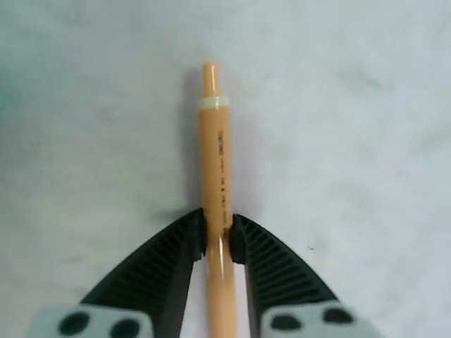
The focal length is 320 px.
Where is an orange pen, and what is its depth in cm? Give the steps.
Pixel: (215, 155)
Edge pixels: (202, 201), (231, 200)
Size in the image = √((231 - 202)² + (201 - 200)²) = 29 px
True size ≈ 1.2 cm
Distance from the camera = focal length · true size / size in the image = 320 · 1.2 / 29 = 13.2 cm
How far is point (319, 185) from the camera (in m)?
0.131
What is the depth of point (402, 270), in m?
0.140
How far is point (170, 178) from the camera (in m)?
0.127
